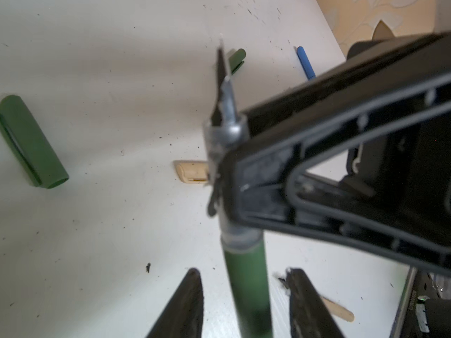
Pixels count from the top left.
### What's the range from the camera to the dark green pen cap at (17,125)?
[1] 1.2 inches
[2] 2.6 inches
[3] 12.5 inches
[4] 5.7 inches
[4] 5.7 inches

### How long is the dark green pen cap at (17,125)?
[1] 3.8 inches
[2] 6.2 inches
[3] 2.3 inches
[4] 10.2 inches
[3] 2.3 inches

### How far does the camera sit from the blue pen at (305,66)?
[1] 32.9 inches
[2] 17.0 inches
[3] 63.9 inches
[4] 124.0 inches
[2] 17.0 inches

